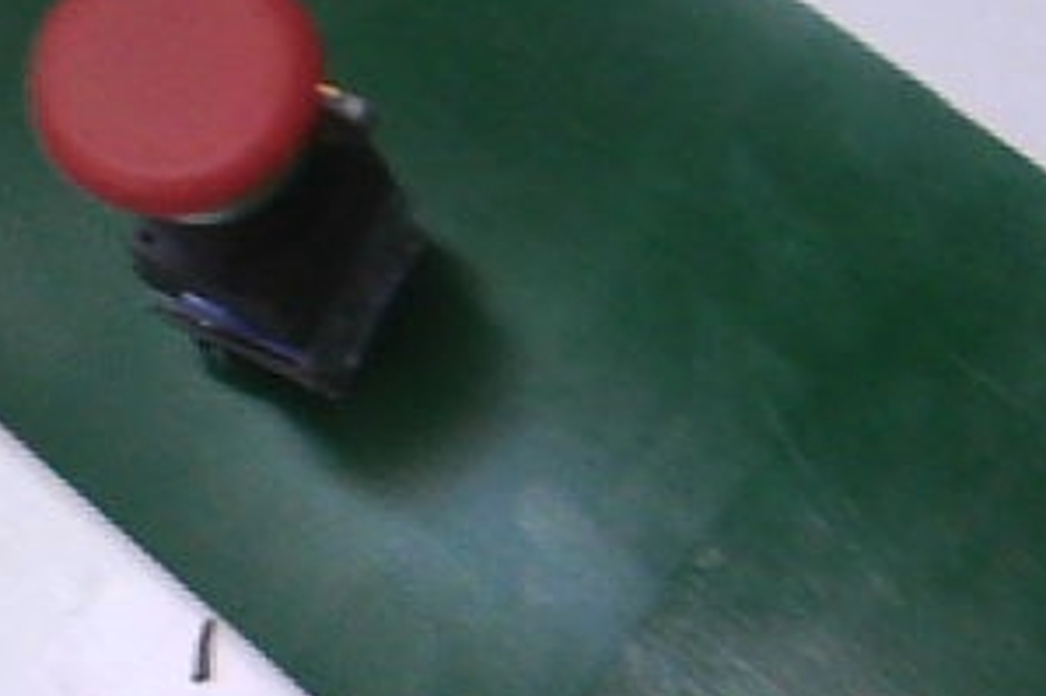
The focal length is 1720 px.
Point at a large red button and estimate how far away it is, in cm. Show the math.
Position in the image: (183, 61)
Edge pixels: (29, 80), (320, 80)
Apparent size = 320 - 29 = 291 px
True size ≈ 3.8 cm
Distance = focal length · true size / apparent size = 1720 · 3.8 / 291 = 22.5 cm
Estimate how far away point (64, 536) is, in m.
0.354
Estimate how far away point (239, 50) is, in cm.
22.9
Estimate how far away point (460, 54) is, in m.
0.304
